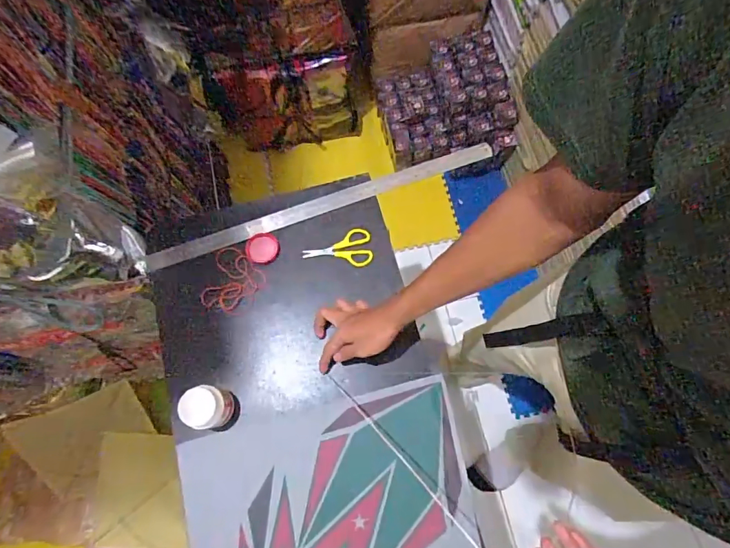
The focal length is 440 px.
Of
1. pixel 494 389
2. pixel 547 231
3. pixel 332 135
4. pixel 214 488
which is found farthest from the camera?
pixel 332 135

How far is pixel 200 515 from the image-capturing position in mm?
616

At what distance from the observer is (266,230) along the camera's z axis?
0.754m

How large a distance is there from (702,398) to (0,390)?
1234 mm

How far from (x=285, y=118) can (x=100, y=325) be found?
35.95 inches

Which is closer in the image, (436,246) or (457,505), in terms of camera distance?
(457,505)

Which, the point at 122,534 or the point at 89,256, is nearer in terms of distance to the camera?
the point at 89,256

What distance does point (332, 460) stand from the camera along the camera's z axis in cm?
64.9

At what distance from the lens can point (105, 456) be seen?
4.288ft

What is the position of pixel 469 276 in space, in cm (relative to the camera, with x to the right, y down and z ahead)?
(11.9, 0.3, 50.1)

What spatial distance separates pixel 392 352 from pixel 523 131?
95.5cm

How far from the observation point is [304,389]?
0.680m

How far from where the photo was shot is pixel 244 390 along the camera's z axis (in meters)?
0.676

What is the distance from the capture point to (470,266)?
1.607ft

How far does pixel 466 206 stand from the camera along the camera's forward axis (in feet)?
5.028

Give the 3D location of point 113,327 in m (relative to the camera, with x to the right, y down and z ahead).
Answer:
(-0.468, 0.099, 0.820)

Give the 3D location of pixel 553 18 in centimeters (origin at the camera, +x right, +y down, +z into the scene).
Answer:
(45.8, -62.2, 107.1)

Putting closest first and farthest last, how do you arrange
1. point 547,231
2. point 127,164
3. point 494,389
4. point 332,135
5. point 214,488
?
point 547,231, point 214,488, point 127,164, point 494,389, point 332,135

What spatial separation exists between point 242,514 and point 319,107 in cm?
119.5

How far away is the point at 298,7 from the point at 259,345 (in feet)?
2.995

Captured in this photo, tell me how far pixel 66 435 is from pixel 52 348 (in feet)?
1.917

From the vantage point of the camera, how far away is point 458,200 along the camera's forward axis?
5.000 feet

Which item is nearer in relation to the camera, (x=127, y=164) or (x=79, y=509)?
(x=127, y=164)
